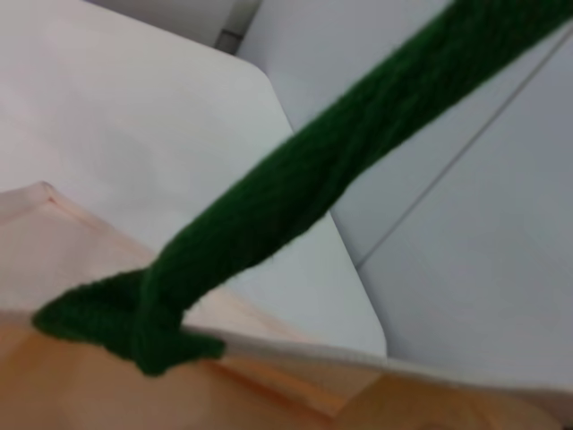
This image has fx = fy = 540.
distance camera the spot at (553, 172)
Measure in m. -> 0.360
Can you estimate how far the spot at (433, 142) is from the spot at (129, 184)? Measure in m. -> 0.237
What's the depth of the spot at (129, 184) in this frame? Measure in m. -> 0.383
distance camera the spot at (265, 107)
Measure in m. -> 0.567
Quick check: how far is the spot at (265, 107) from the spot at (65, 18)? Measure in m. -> 0.201
